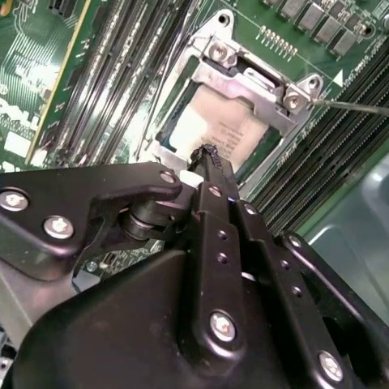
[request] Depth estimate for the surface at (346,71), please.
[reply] 0.164 m
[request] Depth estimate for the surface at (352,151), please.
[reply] 0.185 m
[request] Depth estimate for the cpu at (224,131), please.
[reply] 0.173 m
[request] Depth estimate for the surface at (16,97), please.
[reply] 0.171 m
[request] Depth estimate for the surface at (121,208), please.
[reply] 0.103 m
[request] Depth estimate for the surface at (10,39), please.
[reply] 0.156 m
